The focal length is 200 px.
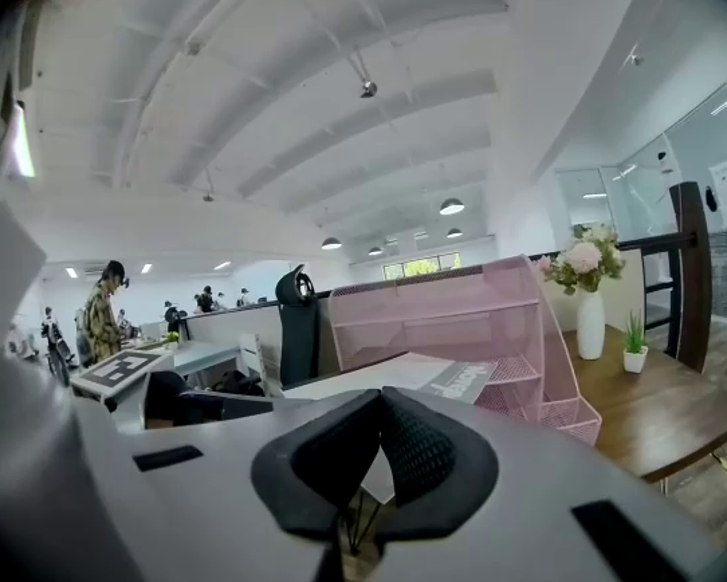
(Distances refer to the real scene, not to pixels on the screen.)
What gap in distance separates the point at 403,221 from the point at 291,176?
11.605 ft

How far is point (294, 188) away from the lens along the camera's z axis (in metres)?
4.414

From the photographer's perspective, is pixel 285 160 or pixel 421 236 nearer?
pixel 285 160

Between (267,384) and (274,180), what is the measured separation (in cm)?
416.3

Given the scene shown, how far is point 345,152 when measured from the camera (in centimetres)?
346.0

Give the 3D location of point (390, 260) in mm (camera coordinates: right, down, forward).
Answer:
(858, -952, 6270)

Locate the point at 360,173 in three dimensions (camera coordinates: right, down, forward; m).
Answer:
(-0.108, -2.635, 4.175)

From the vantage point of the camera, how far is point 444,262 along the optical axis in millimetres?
5751

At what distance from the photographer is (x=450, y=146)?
3.328 m

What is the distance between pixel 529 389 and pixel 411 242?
6071 mm

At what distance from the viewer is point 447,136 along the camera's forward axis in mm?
3050

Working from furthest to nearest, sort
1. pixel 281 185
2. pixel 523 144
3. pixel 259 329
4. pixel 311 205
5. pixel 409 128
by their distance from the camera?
pixel 311 205 > pixel 281 185 > pixel 409 128 > pixel 523 144 > pixel 259 329

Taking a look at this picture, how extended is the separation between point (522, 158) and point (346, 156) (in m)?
3.105

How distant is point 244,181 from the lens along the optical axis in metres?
3.799

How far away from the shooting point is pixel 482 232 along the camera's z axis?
5358mm

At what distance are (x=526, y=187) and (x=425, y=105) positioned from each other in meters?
2.084

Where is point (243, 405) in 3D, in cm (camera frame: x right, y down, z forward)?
(-7.4, 7.0, 10.6)

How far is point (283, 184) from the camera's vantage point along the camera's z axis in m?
4.186

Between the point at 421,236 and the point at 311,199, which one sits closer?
the point at 311,199

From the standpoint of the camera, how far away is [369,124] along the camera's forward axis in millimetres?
2793

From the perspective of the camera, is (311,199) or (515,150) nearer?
(515,150)

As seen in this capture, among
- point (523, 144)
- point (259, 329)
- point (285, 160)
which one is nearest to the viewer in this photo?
point (259, 329)

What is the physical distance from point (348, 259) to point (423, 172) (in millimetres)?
3435
